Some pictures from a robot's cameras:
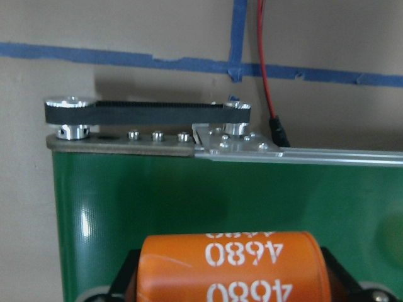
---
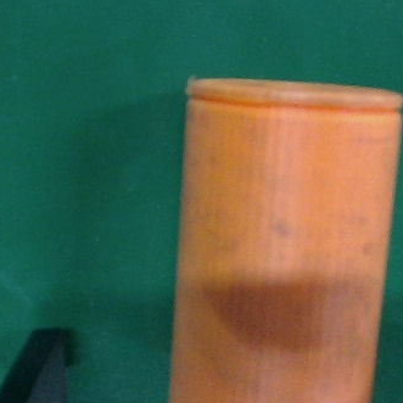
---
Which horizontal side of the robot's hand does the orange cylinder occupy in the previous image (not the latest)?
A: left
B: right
B

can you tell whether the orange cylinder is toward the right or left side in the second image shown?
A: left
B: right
B

